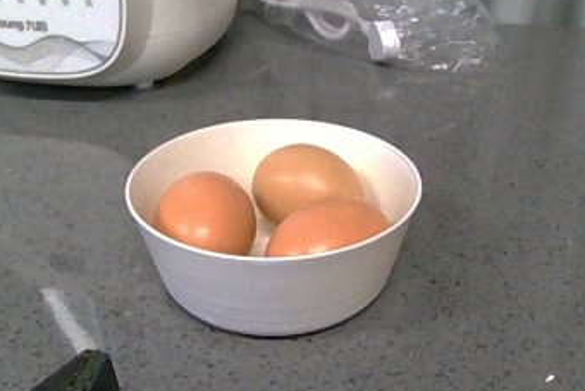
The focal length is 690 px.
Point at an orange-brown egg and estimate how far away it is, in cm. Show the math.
Position in the image: (296, 174)
Edge pixels: (254, 193), (348, 164)
Span in pixels = √((348 − 254)² + (193 − 164)²) = 98 px
Actual span ≈ 4.4 cm
Distance = focal length × actual span / span in pixels = 690 × 4.4 / 98 = 31.0 cm
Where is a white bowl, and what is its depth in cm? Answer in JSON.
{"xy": [253, 295], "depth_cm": 24.6}
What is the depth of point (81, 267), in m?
0.31
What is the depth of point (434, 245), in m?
0.33
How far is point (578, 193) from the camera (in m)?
0.38
